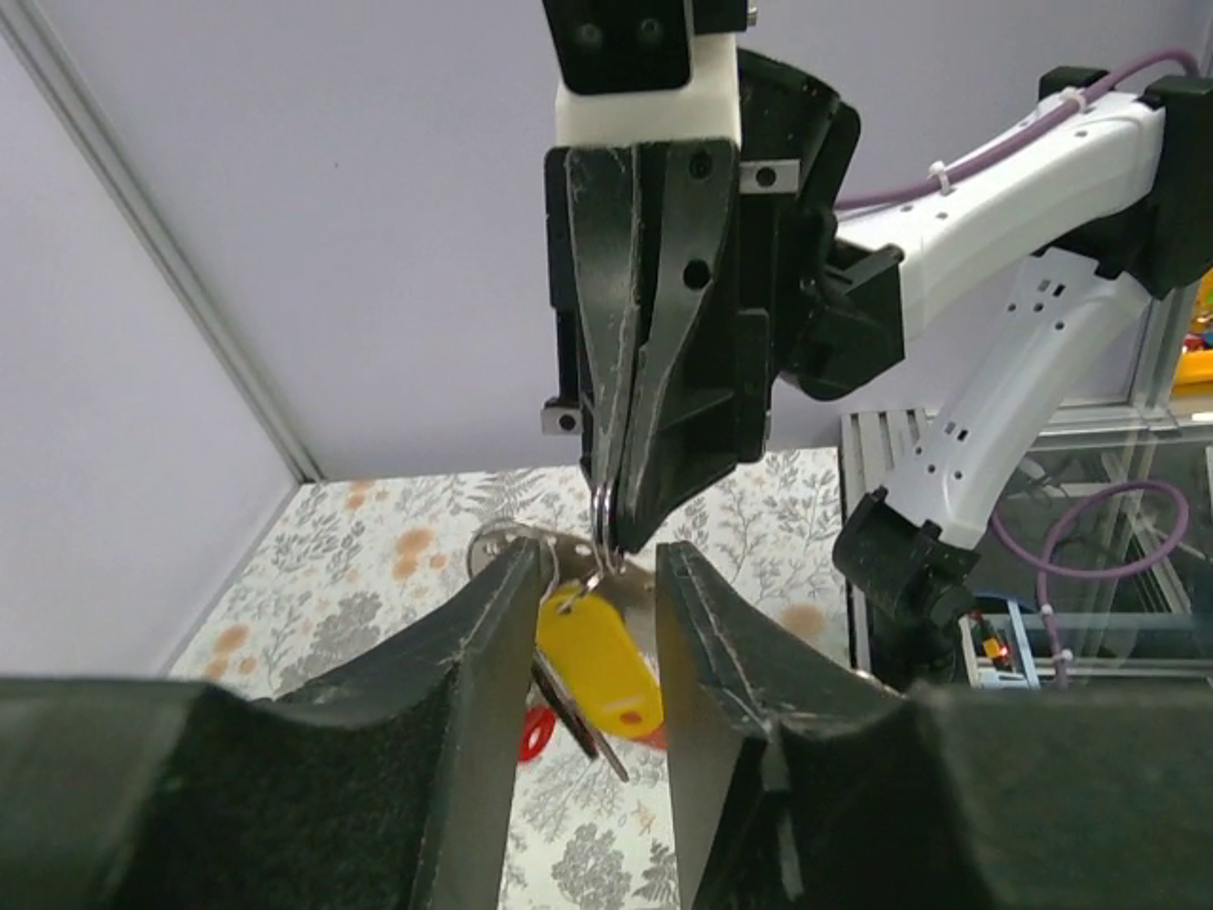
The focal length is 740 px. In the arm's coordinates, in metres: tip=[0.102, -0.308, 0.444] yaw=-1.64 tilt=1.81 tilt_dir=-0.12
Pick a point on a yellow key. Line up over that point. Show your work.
Yellow key: at (582, 636)
Where the gripper would land: (634, 685)
Gap right in the image ≈ -0.009 m
Gap up in the image ≈ 0.006 m
Image right, in the arm's axes = (cos(yaw), sin(yaw)) = (cos(-1.64), sin(-1.64)) = (-0.069, -0.998)
Image up, in the arm's axes = (-sin(yaw), cos(yaw)) = (0.998, -0.069)
Move = gap right × image right + gap up × image up = -0.009 × (-0.069, -0.998) + 0.006 × (0.998, -0.069) = (0.007, 0.009) m
Goal = tip + move = (0.102, -0.308) + (0.007, 0.009) = (0.109, -0.299) m
Distance to move = √(0.007² + 0.009²) = 0.011 m
Lined up before moving (within 0.02 m)? 0.011 < 0.02, so yes
